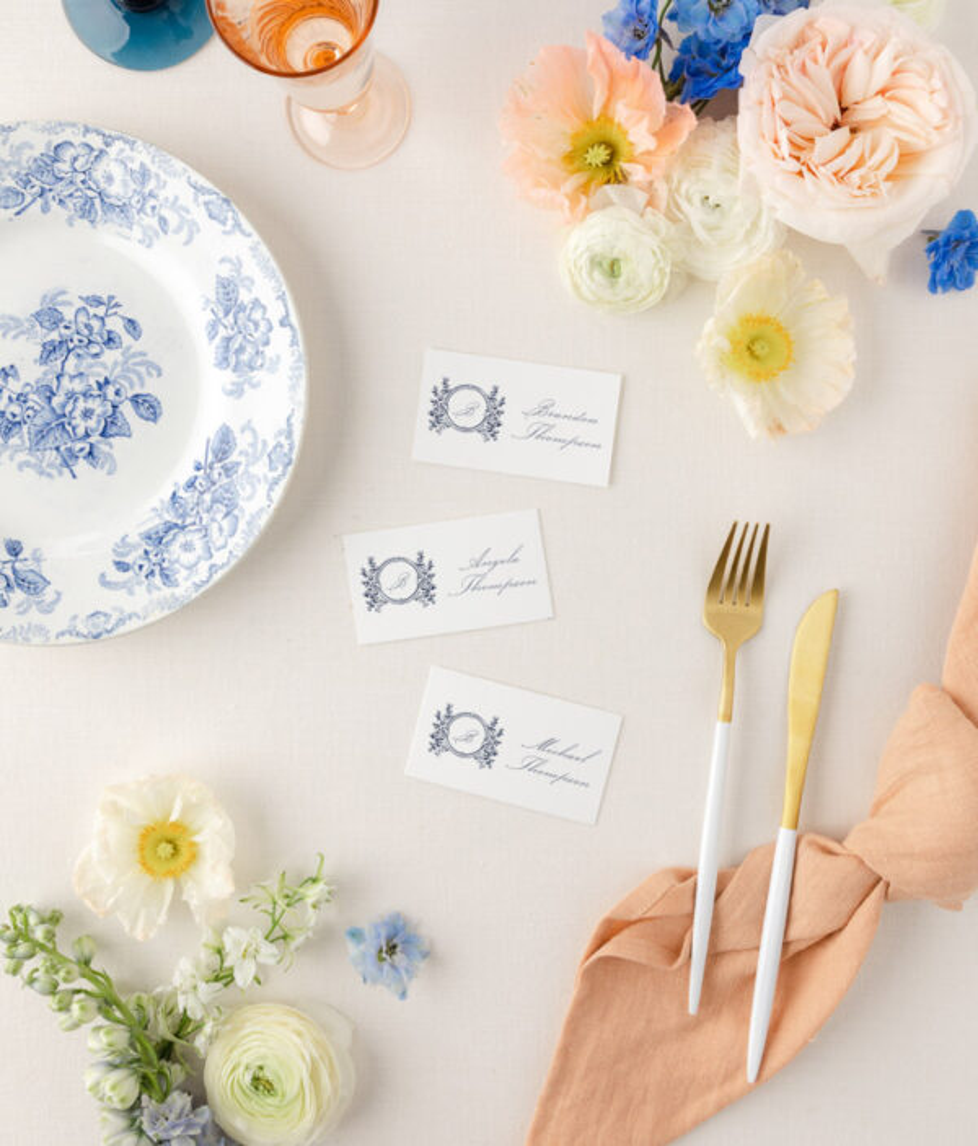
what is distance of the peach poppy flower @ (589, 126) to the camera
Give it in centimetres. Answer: 65 cm or so.
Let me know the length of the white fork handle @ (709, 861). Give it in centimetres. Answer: About 13 cm.
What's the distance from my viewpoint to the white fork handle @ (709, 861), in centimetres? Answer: 66 cm, roughly.
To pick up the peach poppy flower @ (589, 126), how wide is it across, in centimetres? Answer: Around 8 cm across.
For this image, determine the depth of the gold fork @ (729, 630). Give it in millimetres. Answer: 671 mm, roughly.
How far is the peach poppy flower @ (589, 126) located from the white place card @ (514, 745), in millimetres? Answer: Looks like 275 mm.
